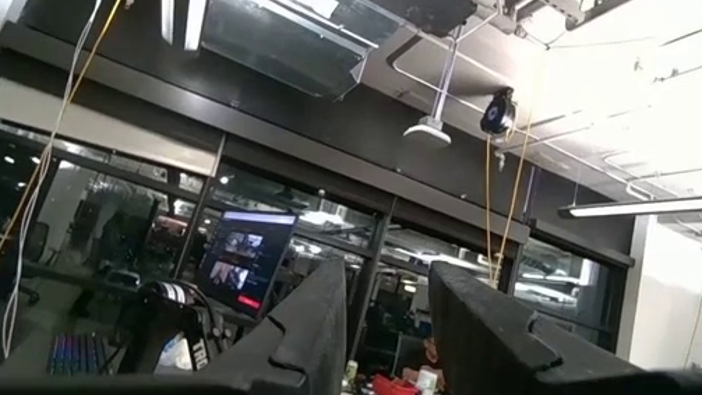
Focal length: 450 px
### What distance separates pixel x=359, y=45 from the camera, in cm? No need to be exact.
Roughly 277 centimeters

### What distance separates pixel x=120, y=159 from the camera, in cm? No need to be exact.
Roughly 344 centimeters

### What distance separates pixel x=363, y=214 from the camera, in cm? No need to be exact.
Roughly 419 centimeters

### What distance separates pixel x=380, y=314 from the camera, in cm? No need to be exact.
Roughly 418 centimeters

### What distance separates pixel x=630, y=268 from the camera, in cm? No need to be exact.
Roughly 471 centimeters

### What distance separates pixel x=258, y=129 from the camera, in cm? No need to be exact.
Roughly 367 centimeters

